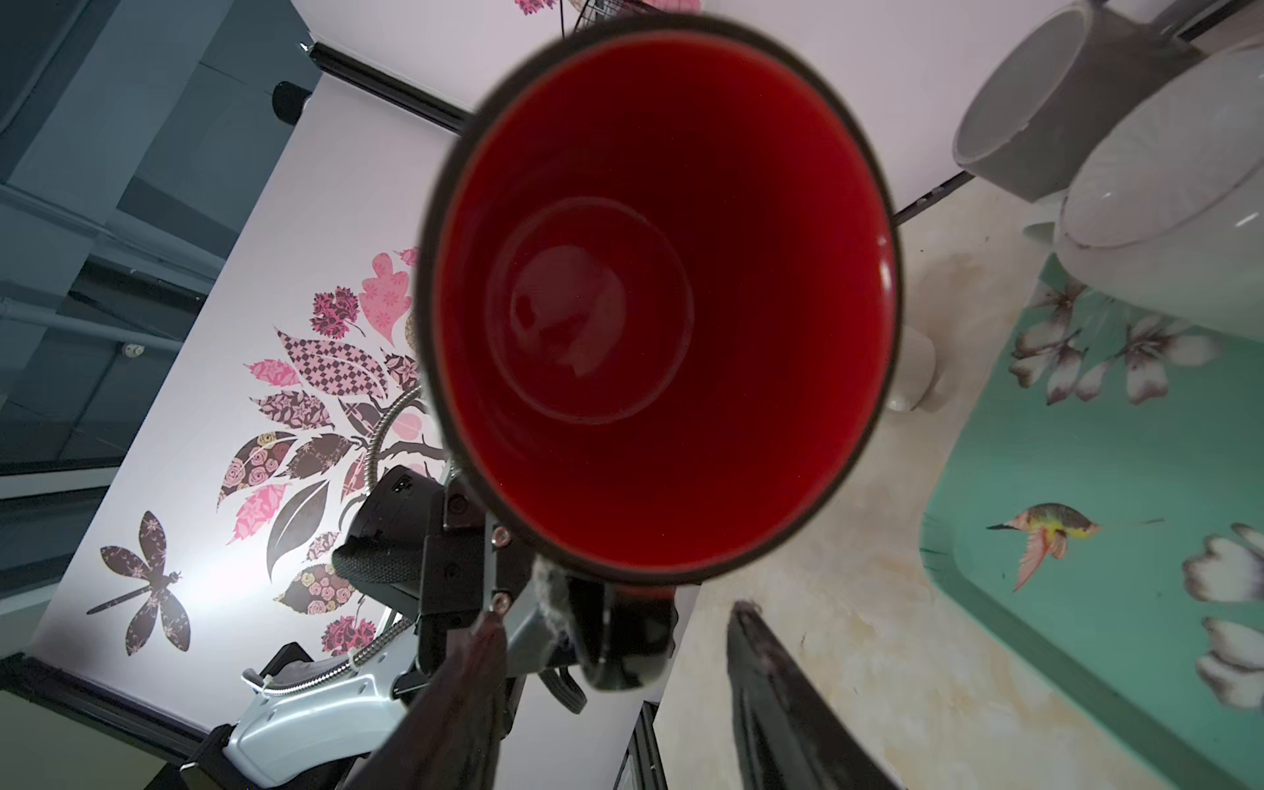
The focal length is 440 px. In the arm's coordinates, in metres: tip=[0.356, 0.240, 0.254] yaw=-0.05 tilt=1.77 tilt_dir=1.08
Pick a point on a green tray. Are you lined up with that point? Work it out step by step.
Green tray: pixel (1134, 621)
Going straight down, the gripper lands at: (618, 632)
Error right in the image ≈ 0.059 m
Error up in the image ≈ 0.109 m
Image right, in the arm's axes = (cos(yaw), sin(yaw)) = (cos(-0.05), sin(-0.05)) = (0.999, -0.050)
Image up, in the arm's axes = (-sin(yaw), cos(yaw)) = (0.050, 0.999)
Move = error right × image right + error up × image up = 0.059 × (0.999, -0.050) + 0.109 × (0.050, 0.999) = (0.064, 0.106) m
Target = tip + move = (0.356, 0.240) + (0.064, 0.106) = (0.420, 0.346) m
Length of the move = √(0.064² + 0.106²) = 0.124 m
Lined up (within 0.02 m)? 0.124 ≥ 0.02, so no
